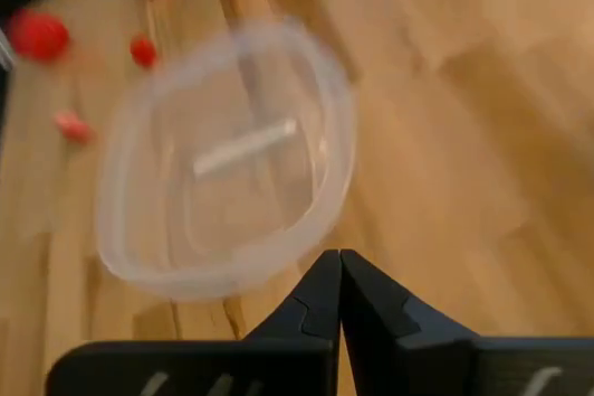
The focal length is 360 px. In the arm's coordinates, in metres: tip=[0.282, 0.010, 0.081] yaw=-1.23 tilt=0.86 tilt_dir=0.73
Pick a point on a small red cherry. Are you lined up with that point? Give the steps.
Small red cherry: at (143, 52)
Going straight down, the gripper lands at: (398, 307)
Gap right in the picture ≈ -0.211 m
Gap up in the picture ≈ 0.243 m
Picture right, in the arm's axes = (cos(yaw), sin(yaw)) = (cos(-1.23), sin(-1.23)) = (0.334, -0.942)
Picture up, in the arm's axes = (-sin(yaw), cos(yaw)) = (0.942, 0.334)
Move = gap right × picture right + gap up × picture up = -0.211 × (0.334, -0.942) + 0.243 × (0.942, 0.334) = (0.158, 0.280) m
New position = tip + move = (0.282, 0.010) + (0.158, 0.280) = (0.440, 0.290) m
Distance to move = √(0.158² + 0.280²) = 0.322 m
Lined up (within 0.02 m)? 0.322 ≥ 0.02, so no
